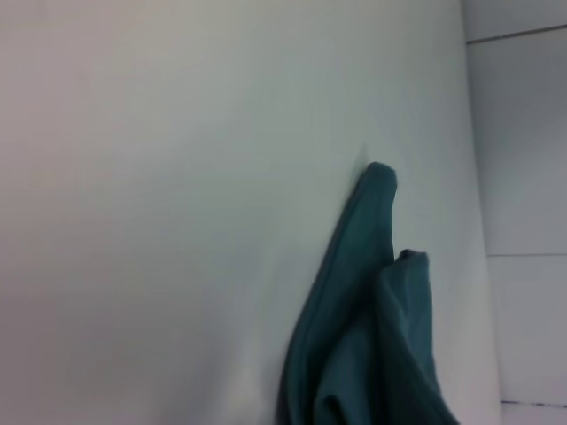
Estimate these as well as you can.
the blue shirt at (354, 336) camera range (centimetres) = 21.8
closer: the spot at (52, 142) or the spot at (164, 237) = spot at (52, 142)
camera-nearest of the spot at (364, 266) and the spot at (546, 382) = spot at (364, 266)
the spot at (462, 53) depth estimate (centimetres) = 80.6
